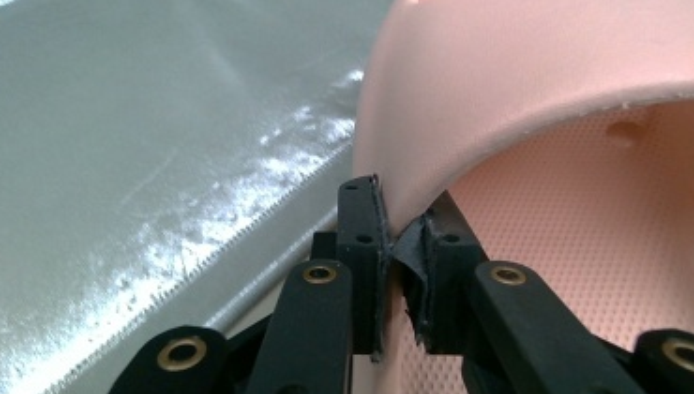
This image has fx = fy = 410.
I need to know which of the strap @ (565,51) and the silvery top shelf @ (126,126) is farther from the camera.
the silvery top shelf
